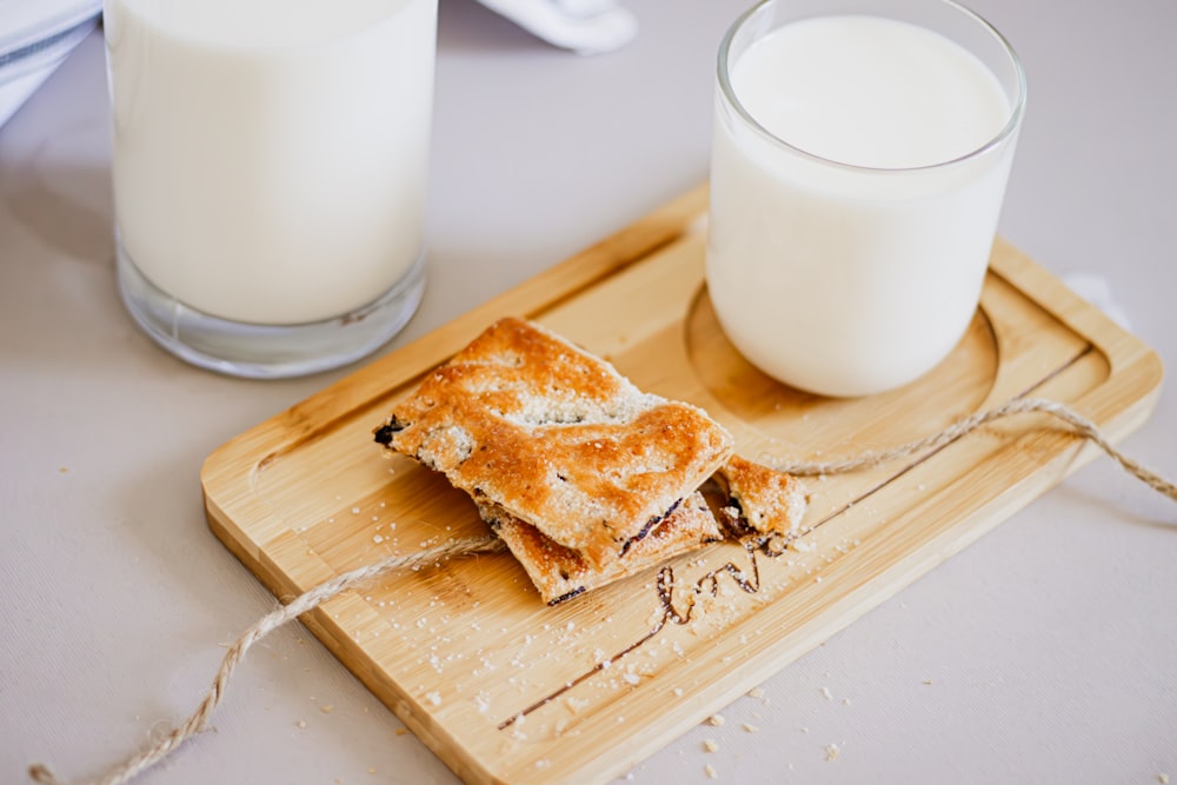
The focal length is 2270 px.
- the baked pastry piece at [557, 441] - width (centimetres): 5.0
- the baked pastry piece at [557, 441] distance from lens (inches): 22.2
